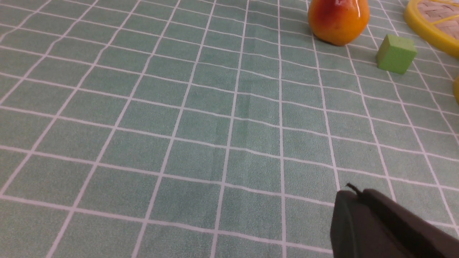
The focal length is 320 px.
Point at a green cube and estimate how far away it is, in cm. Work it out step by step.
Location: (396, 53)
Opposite edges: (391, 72), (401, 36)
Size in the image = sqrt((401 - 391)**2 + (72 - 36)**2) = 37 px
Real size ~ 4.5 cm
Distance = focal length * real size / size in the image = 320 * 4.5 / 37 = 38.9 cm
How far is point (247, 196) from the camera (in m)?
0.241
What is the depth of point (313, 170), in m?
0.271
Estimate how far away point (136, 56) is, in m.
0.336
